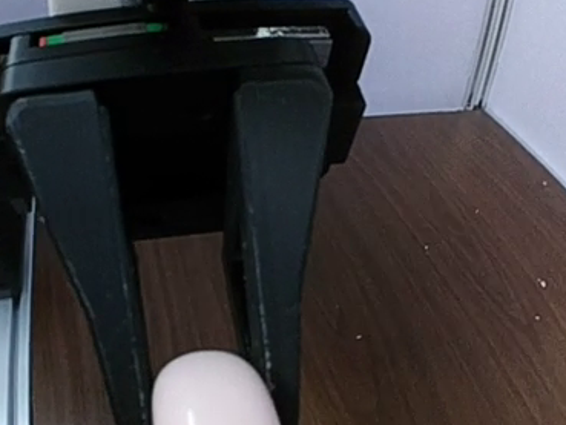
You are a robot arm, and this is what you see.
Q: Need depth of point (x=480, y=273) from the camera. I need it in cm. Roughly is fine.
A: Around 54 centimeters
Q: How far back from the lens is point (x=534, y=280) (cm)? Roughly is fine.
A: Around 54 centimeters
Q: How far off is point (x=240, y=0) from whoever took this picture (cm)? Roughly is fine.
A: Around 12 centimeters
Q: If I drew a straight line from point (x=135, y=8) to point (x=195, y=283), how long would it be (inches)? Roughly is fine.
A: Around 16 inches
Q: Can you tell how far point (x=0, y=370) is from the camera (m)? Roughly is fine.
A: Around 0.38 meters
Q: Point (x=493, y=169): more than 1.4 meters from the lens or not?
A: No
